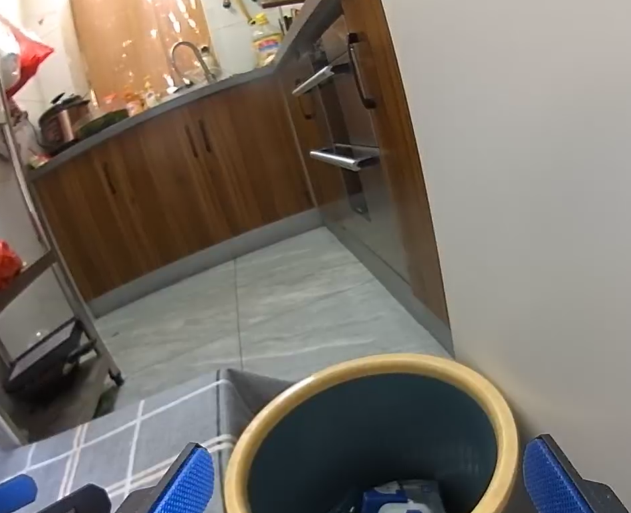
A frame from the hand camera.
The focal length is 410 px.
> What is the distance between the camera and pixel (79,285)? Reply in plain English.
About 175.2 cm.
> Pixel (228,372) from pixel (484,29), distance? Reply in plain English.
About 51.7 cm.
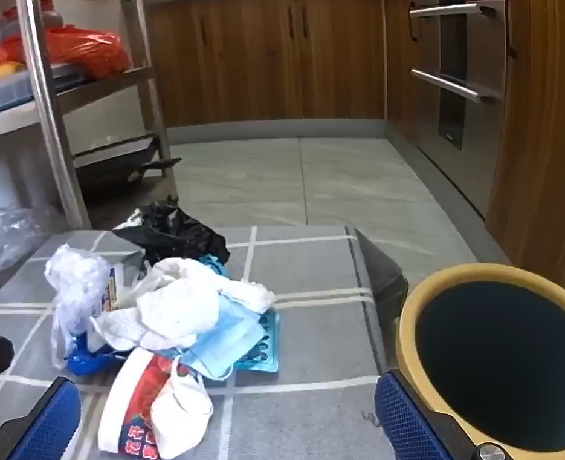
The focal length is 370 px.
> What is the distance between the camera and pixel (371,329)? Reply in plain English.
About 35.3 cm.
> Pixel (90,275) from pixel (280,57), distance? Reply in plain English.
About 155.2 cm.
